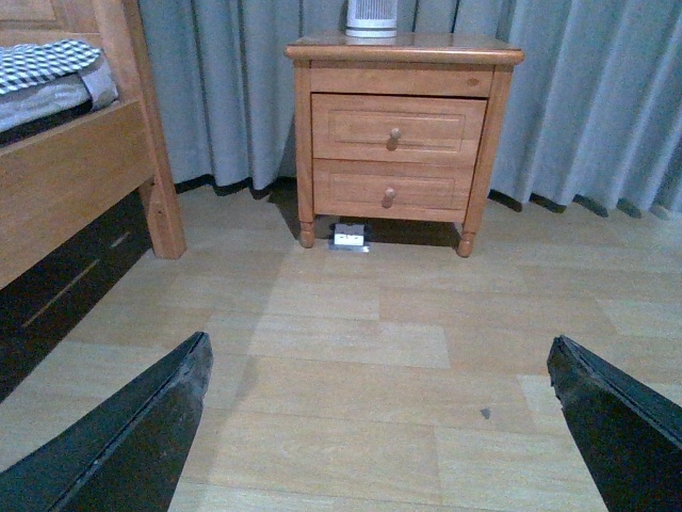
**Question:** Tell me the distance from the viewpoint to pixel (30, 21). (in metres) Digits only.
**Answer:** 0.770

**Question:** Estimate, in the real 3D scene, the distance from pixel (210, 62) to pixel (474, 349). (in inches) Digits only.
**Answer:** 38.1

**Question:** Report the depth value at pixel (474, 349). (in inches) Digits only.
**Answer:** 32.5

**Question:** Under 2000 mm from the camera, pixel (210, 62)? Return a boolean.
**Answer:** true

